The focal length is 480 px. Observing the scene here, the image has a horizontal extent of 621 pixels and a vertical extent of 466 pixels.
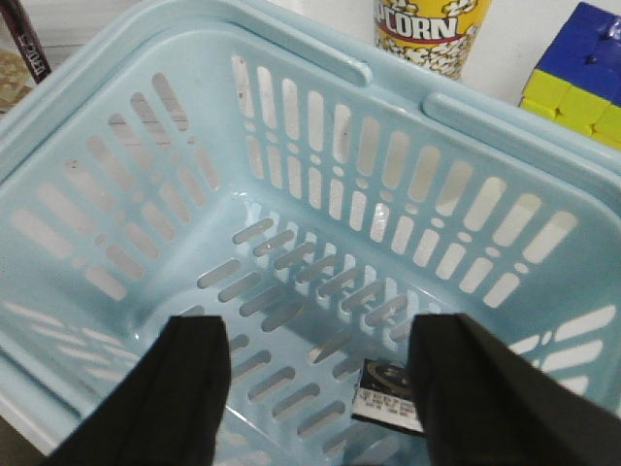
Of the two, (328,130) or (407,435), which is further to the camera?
(407,435)

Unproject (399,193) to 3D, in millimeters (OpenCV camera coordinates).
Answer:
(60, -18, 309)

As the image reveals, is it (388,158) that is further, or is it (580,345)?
(388,158)

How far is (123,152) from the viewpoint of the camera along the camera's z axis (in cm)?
29.9

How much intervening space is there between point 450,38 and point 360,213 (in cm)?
17.0

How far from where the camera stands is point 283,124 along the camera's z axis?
0.326 metres

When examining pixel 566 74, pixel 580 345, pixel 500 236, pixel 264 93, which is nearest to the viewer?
pixel 580 345

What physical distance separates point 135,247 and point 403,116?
0.213 meters

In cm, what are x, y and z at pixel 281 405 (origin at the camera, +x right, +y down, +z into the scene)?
(-1.8, 13.2, 34.6)

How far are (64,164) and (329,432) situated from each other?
24.3cm

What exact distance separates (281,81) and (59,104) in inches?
4.82

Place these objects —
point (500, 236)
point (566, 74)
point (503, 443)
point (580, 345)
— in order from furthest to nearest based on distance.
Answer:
1. point (566, 74)
2. point (500, 236)
3. point (580, 345)
4. point (503, 443)

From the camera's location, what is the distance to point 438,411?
89mm

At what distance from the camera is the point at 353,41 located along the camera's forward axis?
0.254 m

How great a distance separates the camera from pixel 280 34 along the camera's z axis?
0.869ft

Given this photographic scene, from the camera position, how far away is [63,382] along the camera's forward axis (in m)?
0.187

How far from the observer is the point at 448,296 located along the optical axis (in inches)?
14.55

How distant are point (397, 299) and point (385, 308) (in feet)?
0.039

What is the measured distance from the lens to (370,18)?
20.60 inches

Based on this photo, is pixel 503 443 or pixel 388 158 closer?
pixel 503 443

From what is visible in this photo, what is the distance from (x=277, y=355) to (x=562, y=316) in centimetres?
19.6

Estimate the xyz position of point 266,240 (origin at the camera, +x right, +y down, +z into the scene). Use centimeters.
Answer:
(-3.5, 1.6, 40.5)

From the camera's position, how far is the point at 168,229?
375 mm
